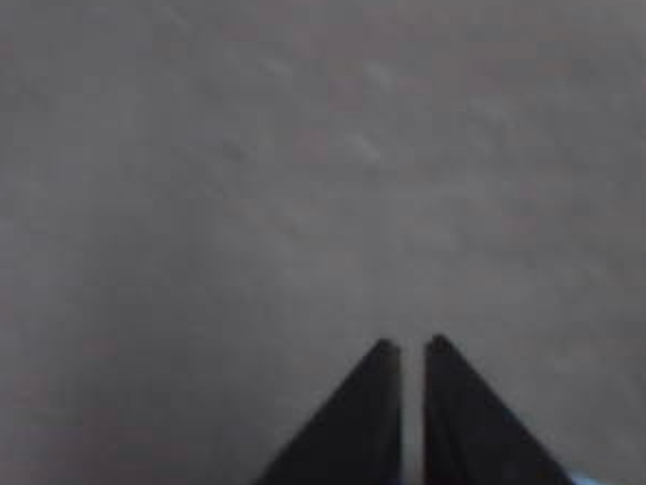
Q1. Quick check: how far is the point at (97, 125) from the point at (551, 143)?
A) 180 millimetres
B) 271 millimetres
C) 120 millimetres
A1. B

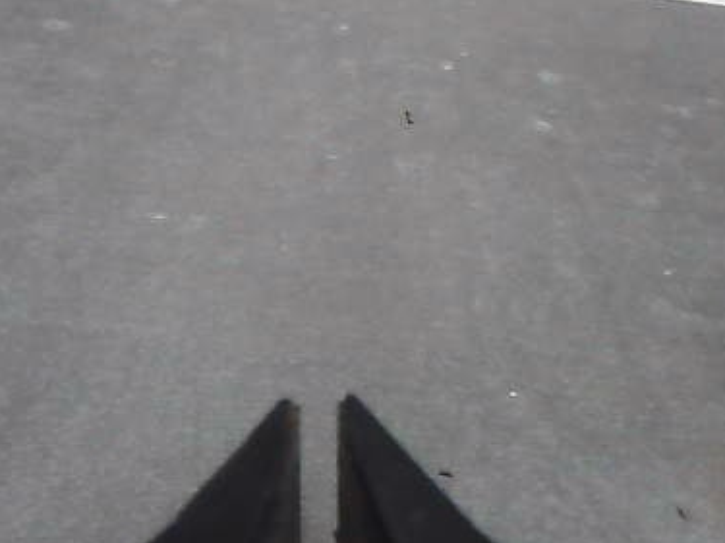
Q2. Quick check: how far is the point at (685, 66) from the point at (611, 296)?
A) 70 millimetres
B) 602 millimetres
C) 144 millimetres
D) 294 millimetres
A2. D

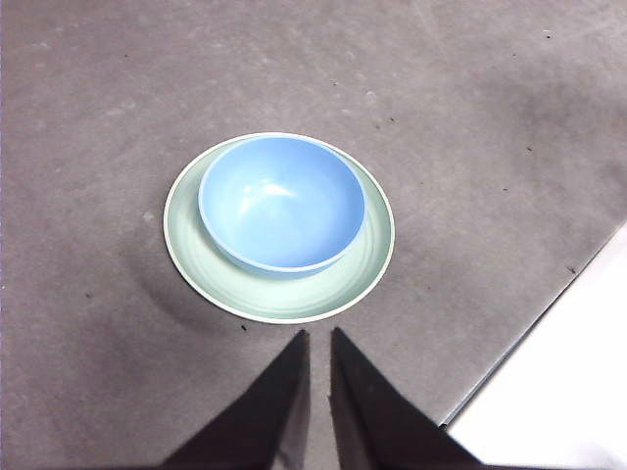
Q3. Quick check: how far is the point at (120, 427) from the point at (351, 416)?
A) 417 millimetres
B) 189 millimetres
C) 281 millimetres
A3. C

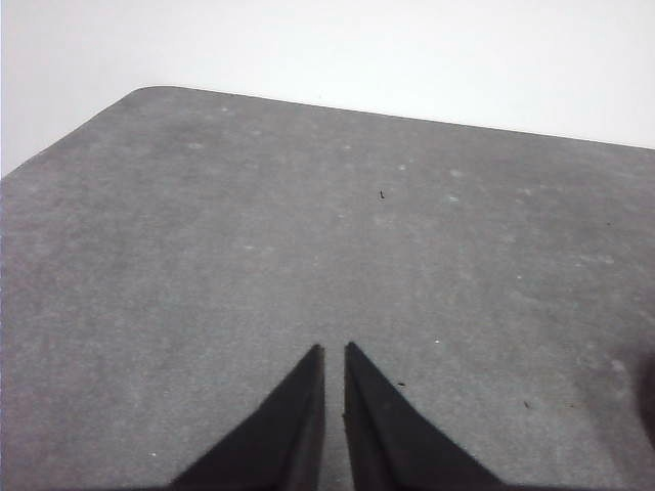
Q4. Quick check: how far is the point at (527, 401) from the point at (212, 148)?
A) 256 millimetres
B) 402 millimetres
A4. B

